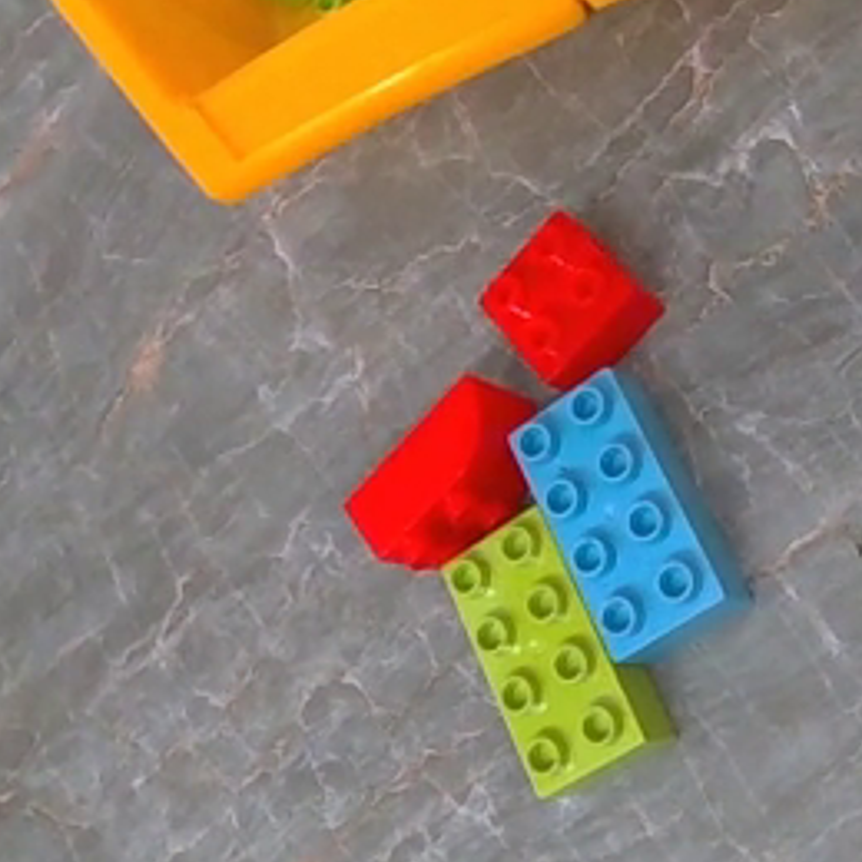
If the lime green lego seen at (581, 714) were pushed directly toward the centre of the photo, which way would it move in the image, right or left?
Answer: left
From which side should air be blown at the light blue brick seen at (654, 568) to move it toward the photo's middle, right or left?
Answer: right
